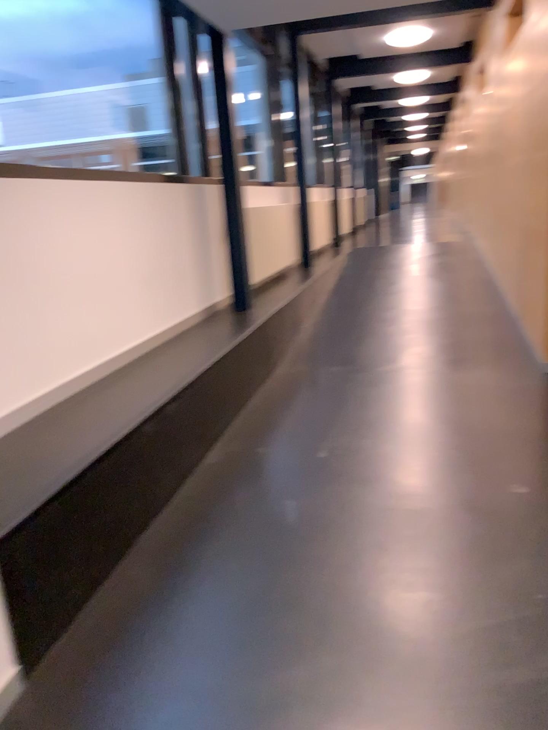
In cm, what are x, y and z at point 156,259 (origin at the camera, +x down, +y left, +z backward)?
(-69, 82, -429)

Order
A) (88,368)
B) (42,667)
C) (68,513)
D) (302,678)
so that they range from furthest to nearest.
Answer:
(88,368) > (68,513) > (42,667) > (302,678)

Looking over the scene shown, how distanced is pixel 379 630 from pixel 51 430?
1.50 m

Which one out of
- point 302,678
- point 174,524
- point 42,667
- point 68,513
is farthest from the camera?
point 174,524

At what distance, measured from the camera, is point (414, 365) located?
15.6ft

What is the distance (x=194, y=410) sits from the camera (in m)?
3.54

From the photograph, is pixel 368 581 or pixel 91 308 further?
pixel 91 308

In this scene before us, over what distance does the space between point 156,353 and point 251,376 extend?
1077 millimetres

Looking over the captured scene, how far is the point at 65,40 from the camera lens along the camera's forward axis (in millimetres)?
4355

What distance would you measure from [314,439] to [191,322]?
5.54 feet

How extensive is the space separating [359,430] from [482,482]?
0.89 m

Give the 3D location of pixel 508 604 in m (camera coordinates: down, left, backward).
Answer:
(0.83, -0.79, -2.03)

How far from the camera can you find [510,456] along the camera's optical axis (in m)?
3.15

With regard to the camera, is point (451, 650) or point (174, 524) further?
point (174, 524)

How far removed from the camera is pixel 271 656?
1.87m

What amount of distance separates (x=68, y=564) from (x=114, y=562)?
33 centimetres

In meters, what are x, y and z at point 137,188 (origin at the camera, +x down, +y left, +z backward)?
(-1.10, 0.88, -3.94)

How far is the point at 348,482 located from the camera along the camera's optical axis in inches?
118

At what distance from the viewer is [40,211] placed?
2932 mm

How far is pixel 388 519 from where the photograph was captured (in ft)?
8.58

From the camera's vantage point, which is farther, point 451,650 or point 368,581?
point 368,581

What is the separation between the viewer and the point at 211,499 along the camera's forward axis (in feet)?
9.57

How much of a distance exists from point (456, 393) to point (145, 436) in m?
2.22
